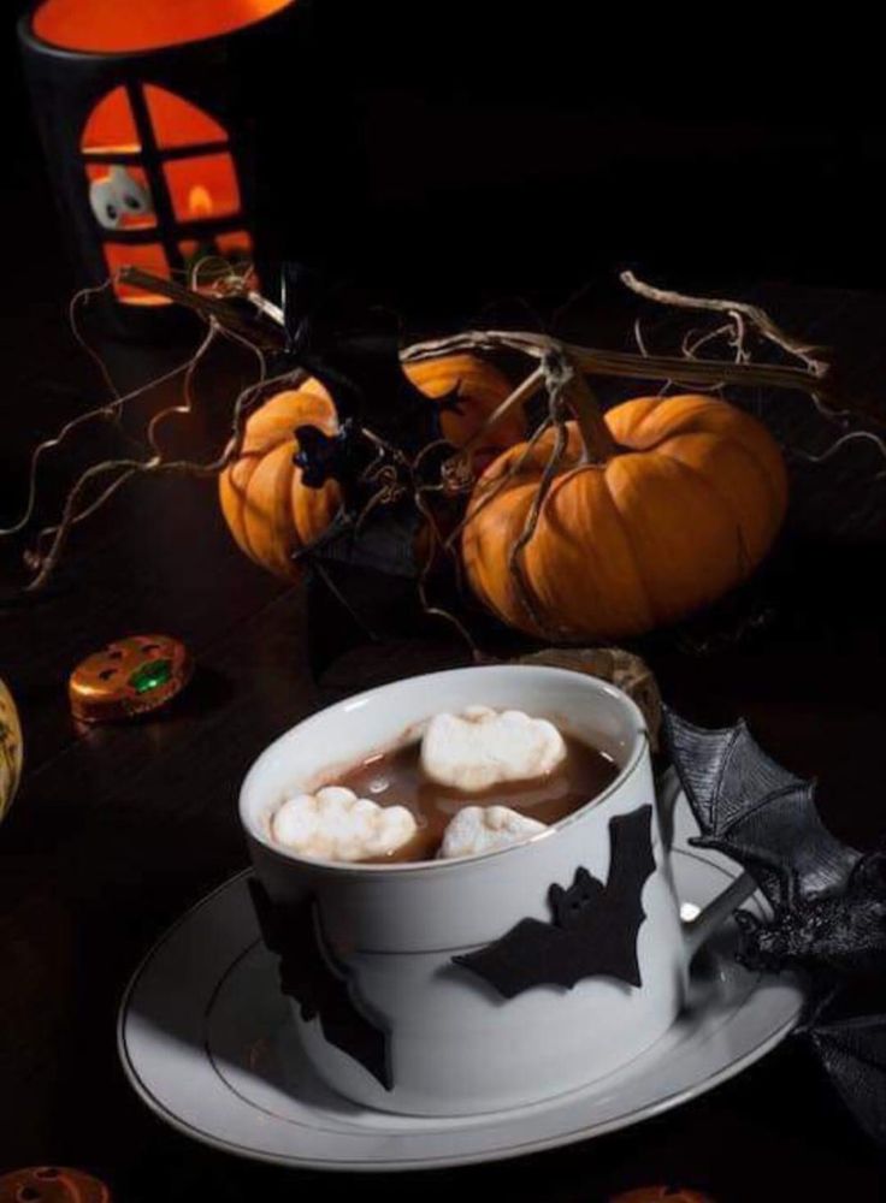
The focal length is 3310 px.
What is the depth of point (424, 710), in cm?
76.2
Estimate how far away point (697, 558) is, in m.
0.956
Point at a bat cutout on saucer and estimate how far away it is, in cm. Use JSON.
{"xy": [322, 982], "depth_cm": 71.8}
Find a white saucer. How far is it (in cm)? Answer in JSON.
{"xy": [296, 1119], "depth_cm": 72.0}
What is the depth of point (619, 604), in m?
0.956
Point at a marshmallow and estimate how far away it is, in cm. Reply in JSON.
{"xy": [341, 825], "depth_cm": 71.9}
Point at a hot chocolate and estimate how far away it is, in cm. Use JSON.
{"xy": [431, 804], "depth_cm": 73.3}
